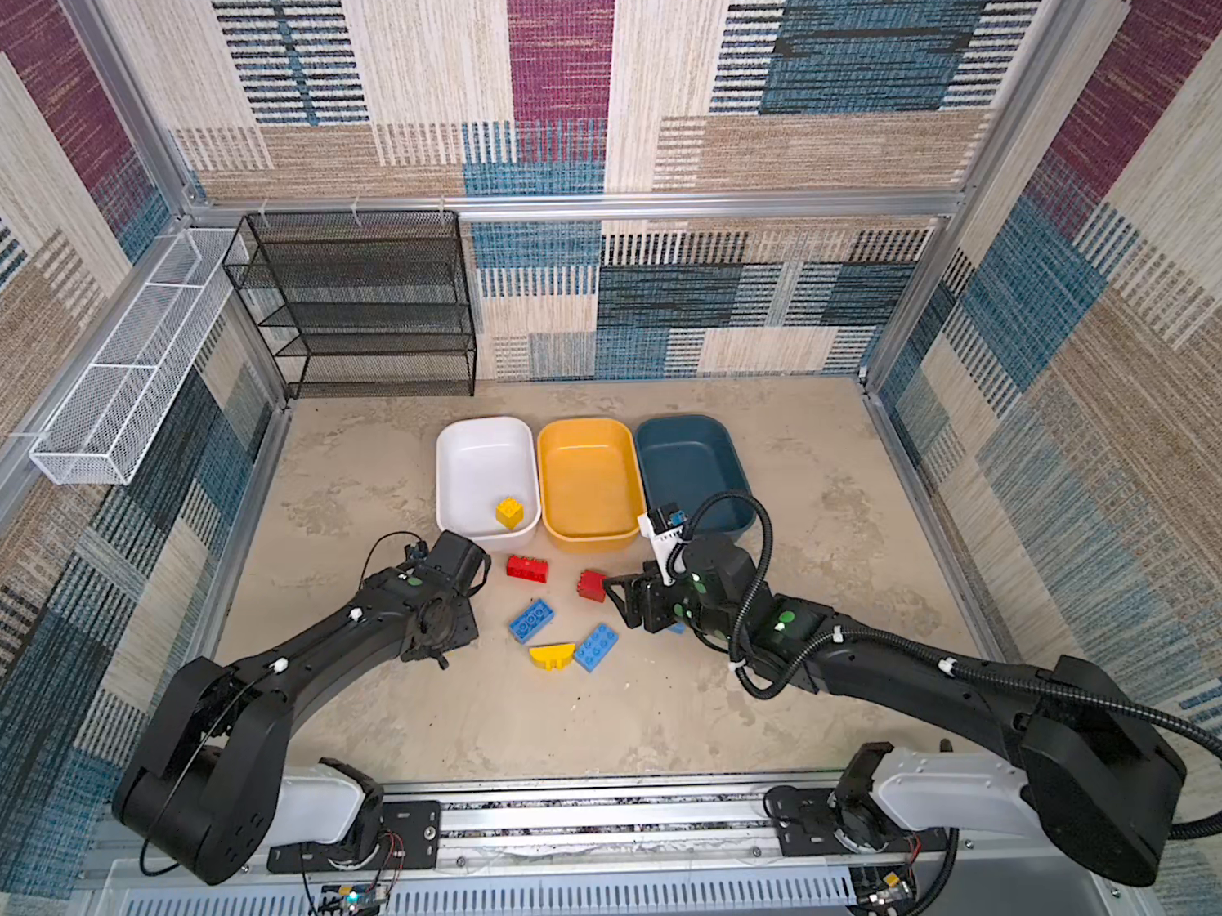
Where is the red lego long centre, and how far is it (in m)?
(517, 566), 0.962 m
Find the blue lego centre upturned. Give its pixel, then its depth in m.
(534, 618), 0.908 m
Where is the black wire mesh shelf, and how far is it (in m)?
(346, 303), 1.122 m
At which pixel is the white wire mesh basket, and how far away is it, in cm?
(194, 279), 91.2 cm
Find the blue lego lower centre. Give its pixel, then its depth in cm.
(600, 642), 88.7 cm
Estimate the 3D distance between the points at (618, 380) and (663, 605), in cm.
61.9
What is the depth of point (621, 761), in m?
0.806
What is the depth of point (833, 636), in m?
0.571
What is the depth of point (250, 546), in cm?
101.6
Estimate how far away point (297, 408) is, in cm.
121.2
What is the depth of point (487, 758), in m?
0.808
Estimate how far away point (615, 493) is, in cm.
106.0
